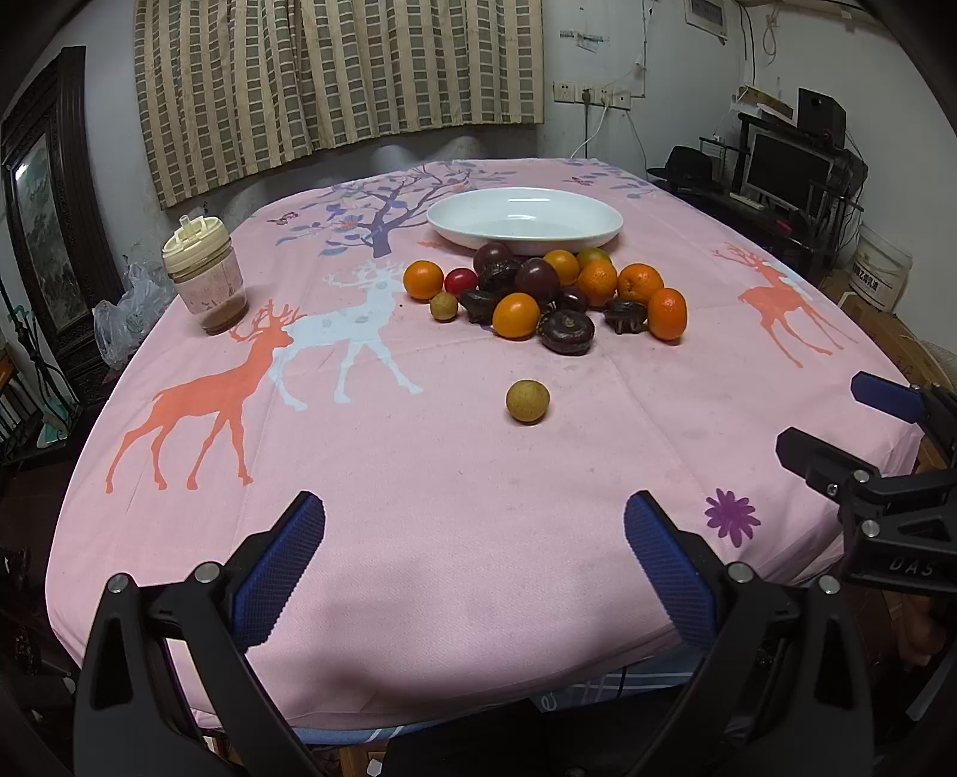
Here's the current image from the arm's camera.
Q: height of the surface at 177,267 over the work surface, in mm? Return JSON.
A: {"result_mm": 95}
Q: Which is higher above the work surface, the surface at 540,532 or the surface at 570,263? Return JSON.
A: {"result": "surface at 570,263"}
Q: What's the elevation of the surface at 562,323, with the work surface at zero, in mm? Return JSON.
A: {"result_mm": 15}
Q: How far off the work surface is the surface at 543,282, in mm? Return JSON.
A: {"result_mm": 32}
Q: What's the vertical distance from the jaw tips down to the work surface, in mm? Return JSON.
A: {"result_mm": 52}
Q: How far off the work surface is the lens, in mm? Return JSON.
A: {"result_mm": 168}
